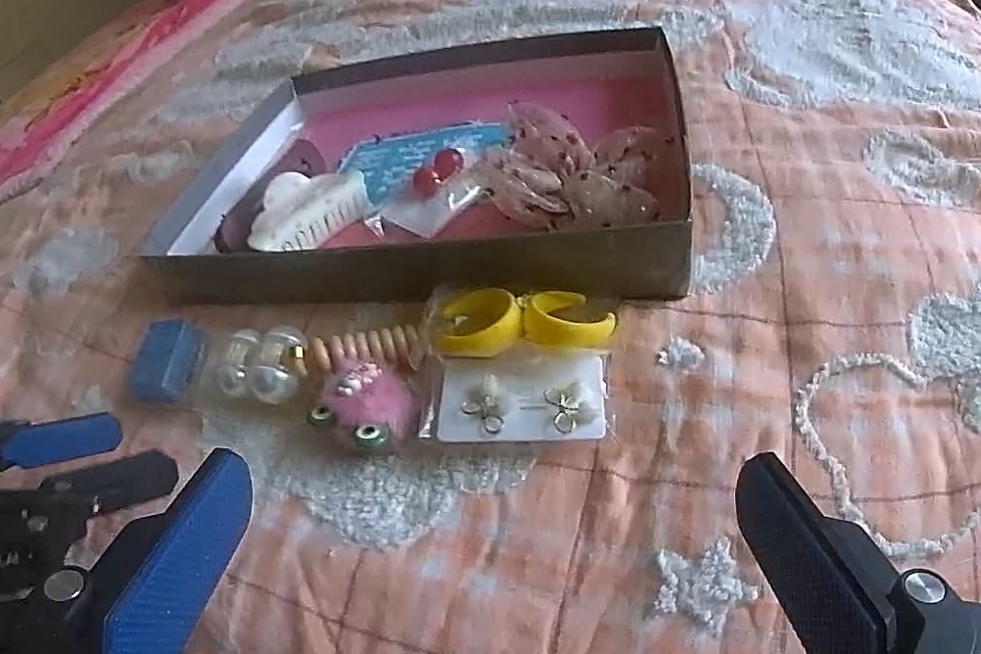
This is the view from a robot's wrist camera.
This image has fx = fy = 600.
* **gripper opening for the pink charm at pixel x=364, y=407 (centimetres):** 4.0
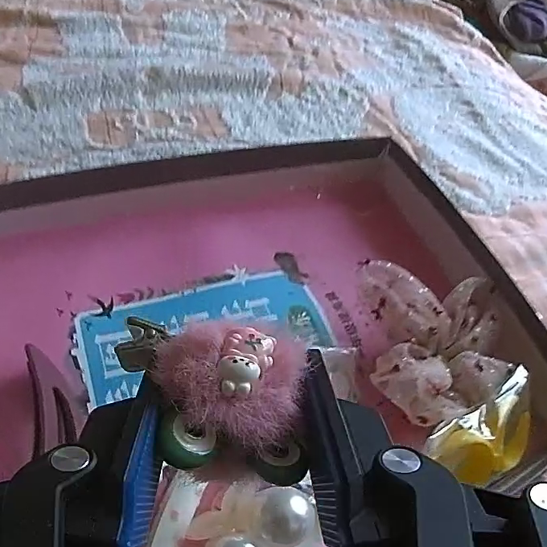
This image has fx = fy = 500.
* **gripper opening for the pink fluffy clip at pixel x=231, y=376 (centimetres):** 3.1
